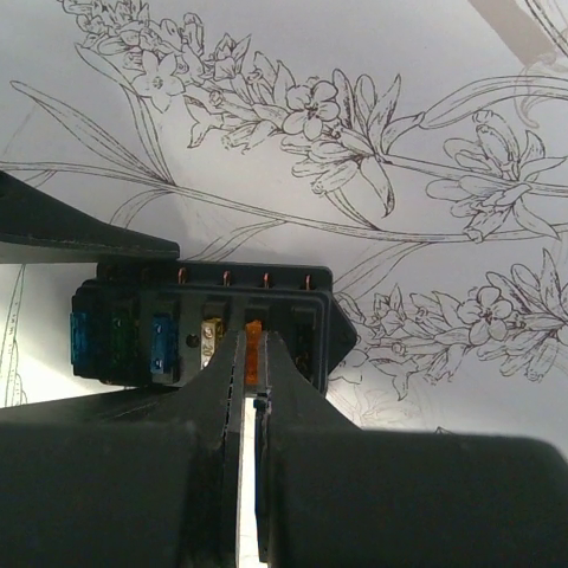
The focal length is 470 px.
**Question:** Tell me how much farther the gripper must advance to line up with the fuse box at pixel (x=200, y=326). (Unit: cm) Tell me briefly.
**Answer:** The approach-axis offset between the TCP and the fuse box at pixel (x=200, y=326) is 1.4cm.

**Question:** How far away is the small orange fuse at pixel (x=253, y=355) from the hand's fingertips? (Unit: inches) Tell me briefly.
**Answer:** The small orange fuse at pixel (x=253, y=355) lies roughly 1.0in from the fingertips.

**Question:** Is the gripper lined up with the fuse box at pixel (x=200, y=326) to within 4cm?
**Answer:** Yes.

